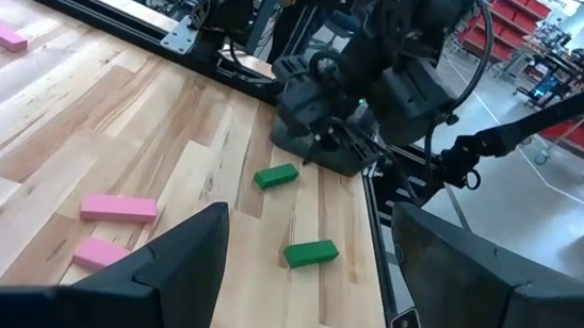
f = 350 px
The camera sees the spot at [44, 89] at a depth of 45.8 centimeters.
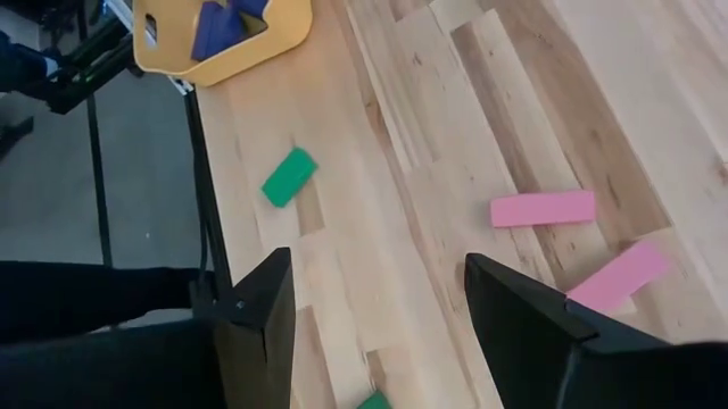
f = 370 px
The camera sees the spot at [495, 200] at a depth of 30.1 centimeters.
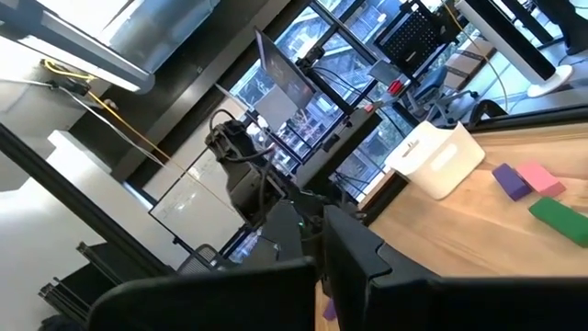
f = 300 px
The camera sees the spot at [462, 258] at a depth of 40.1 centimeters.
